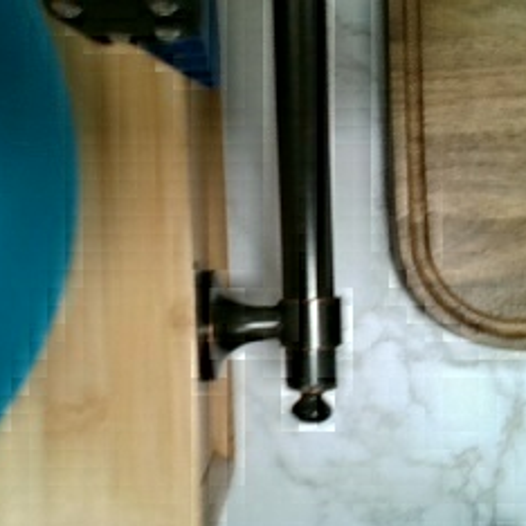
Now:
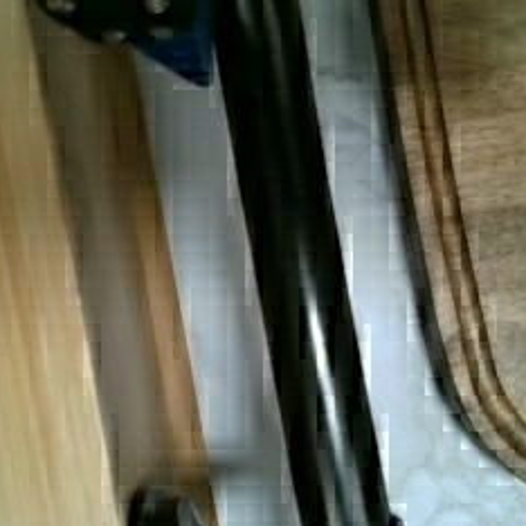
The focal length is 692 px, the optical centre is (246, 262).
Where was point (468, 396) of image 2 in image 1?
[407, 259]
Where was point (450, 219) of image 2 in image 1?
[415, 138]
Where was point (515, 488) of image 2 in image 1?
[434, 331]
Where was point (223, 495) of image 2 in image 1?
hidden
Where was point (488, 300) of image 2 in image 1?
[432, 196]
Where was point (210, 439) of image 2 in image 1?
[233, 273]
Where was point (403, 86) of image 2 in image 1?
[397, 42]
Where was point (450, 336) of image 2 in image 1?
[402, 217]
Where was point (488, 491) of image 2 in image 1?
[414, 331]
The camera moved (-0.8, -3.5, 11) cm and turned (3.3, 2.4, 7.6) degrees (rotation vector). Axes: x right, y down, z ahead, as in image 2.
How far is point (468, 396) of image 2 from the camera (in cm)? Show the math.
Same point in image 1: (407, 259)
Lens distortion: small
Without the rotation = (407, 259) rotated by (-3.3, -2.4, -7.6) degrees = (378, 279)
Parallax in y = 279 - 396 = -117 px
Pixels from centre = 279 - 262 = 17 px
Depth = (focal length · move down - pixels from centre · move ahead) / parallax = (692 · (-3.5) - 17 · 11) / (-117) = (-2422 - 187) / (-117) = -2609 / (-117) = 22.3 cm
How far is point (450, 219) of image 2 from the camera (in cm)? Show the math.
Same point in image 1: (415, 138)
Lens distortion: small
Without the rotation = (415, 138) rotated by (-3.3, -2.4, -7.6) degrees = (368, 161)
Parallax in x = 368 - 450 = -82 px
Pixels from centre = 368 - 246 = 122 px
Depth = (focal length · move right - pixels from centre · move ahead) / parallax = (692 · (-0.8) - 122 · 11) / (-82) = (-553.6 - 1342) / (-82) = -1895.6 / (-82) = 23.1 cm
